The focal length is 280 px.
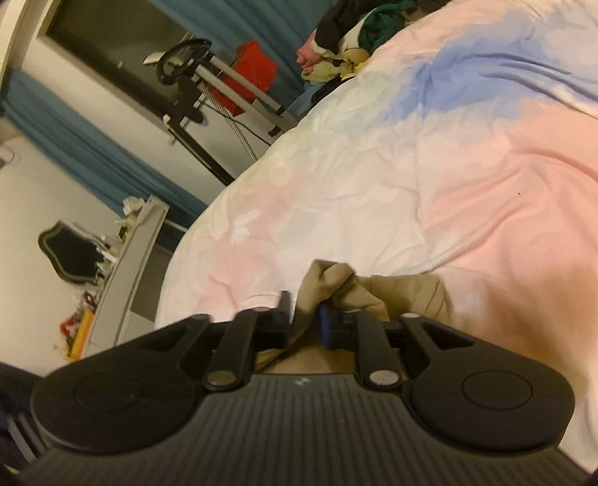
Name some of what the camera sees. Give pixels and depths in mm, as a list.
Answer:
- bedspread (429, 179): 238 mm

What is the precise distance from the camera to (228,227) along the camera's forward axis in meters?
0.509

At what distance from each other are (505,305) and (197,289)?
46.2 centimetres

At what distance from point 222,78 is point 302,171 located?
0.912m

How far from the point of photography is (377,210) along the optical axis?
10.50 inches

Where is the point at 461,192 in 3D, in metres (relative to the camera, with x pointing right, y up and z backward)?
(0.132, 0.035, -0.206)

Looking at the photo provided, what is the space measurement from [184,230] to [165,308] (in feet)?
4.616

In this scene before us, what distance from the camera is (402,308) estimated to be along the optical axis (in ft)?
0.493

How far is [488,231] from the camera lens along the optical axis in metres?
0.170

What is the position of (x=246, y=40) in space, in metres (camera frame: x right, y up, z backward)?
(-0.303, 1.011, -1.176)

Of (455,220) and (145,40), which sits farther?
(145,40)

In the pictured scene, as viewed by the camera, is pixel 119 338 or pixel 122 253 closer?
pixel 119 338

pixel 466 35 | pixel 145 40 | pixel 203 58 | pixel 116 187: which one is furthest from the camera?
pixel 116 187

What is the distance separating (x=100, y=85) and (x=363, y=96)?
183.6 cm

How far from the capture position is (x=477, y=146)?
0.212 meters

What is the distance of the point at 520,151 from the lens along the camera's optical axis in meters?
0.173

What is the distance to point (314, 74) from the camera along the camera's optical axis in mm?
1140

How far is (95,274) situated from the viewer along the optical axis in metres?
1.349
